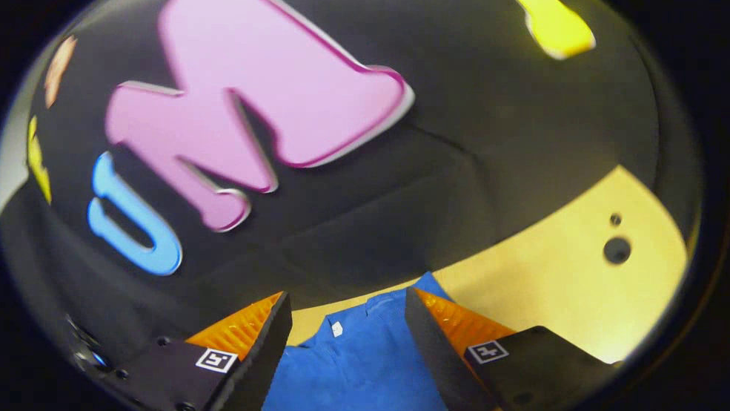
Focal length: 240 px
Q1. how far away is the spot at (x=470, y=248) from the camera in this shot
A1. About 364 millimeters

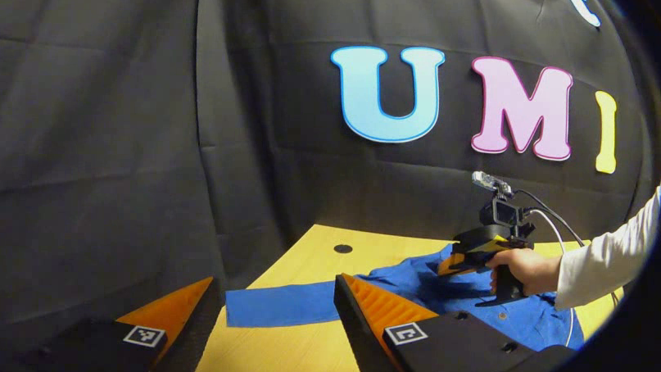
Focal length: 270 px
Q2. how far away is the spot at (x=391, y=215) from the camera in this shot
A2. About 847 millimeters

